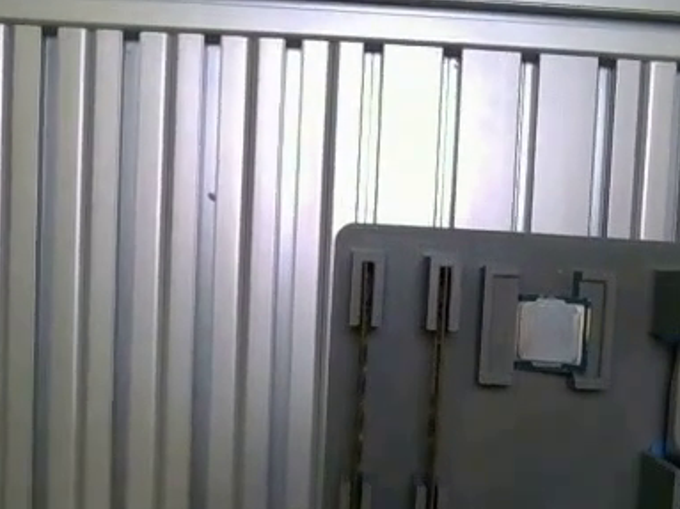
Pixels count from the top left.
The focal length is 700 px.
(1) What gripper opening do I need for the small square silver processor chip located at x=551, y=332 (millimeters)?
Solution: about 32 mm
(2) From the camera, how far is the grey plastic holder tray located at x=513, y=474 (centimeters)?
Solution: about 35.3 cm
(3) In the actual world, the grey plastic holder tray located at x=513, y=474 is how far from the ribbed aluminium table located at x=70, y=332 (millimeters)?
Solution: about 233 mm
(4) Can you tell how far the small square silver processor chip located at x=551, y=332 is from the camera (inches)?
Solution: about 13.4 in
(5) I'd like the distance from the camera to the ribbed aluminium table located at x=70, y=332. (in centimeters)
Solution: about 34.8 cm
